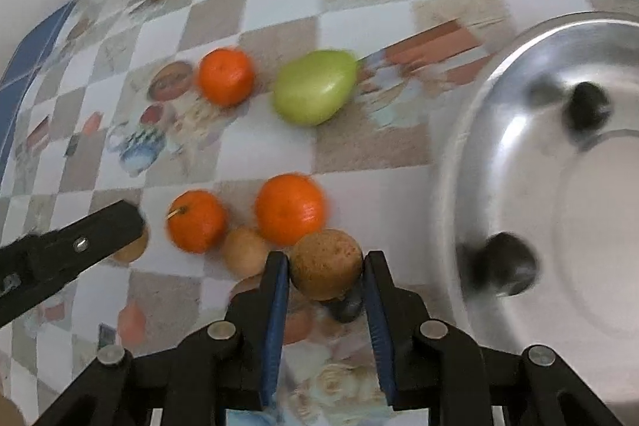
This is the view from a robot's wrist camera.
### To set a cup down right next to the silver tray located at (x=626, y=170), which side of the image should it go on, left or right?
right

### If a grasp were aimed at the exact centre of this view, on which side of the silver tray located at (x=626, y=170) would the gripper close, left or right?
left

